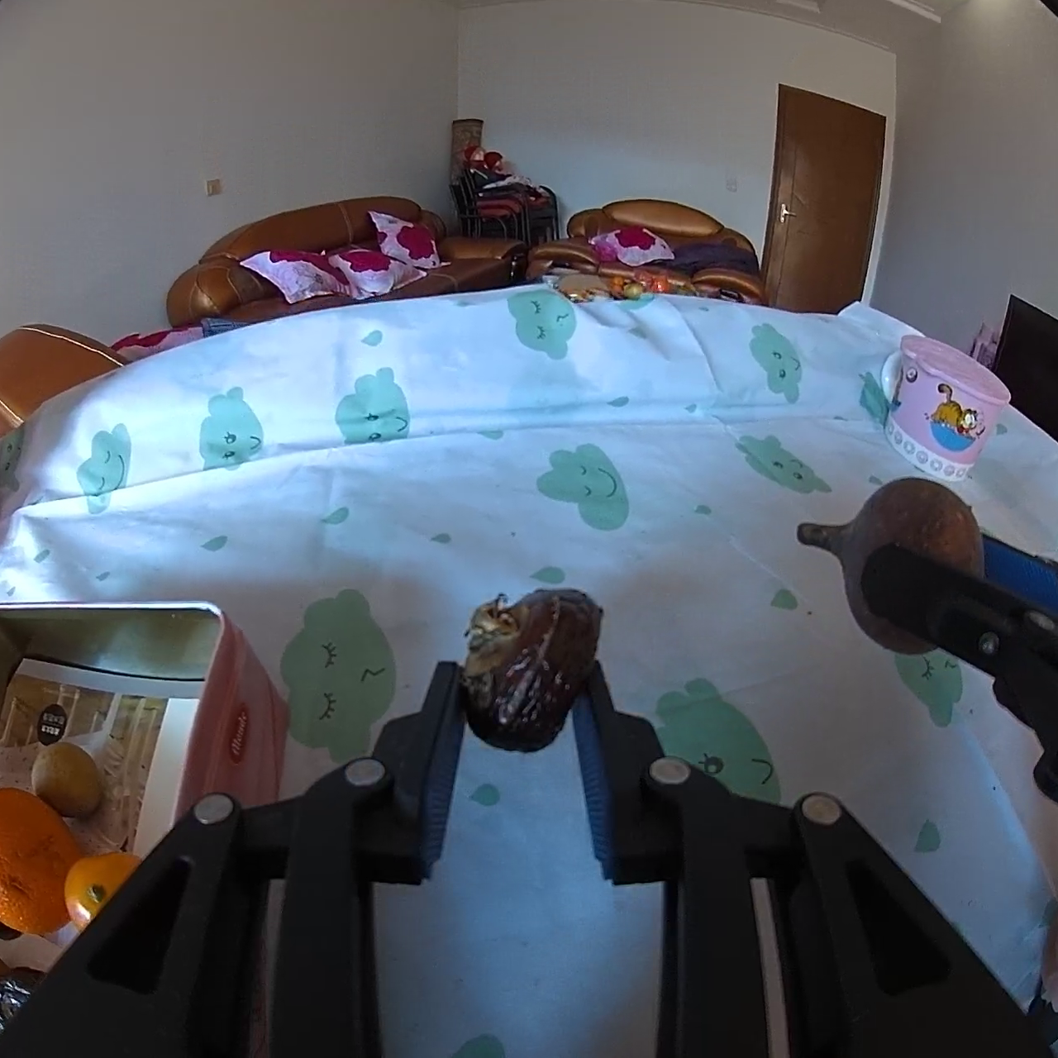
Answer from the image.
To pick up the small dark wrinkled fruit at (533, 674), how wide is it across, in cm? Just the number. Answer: 2.7
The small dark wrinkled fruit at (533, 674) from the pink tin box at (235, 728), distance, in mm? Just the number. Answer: 82
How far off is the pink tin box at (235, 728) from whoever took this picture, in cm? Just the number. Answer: 11.4
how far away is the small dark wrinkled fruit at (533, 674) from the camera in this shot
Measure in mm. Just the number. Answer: 102
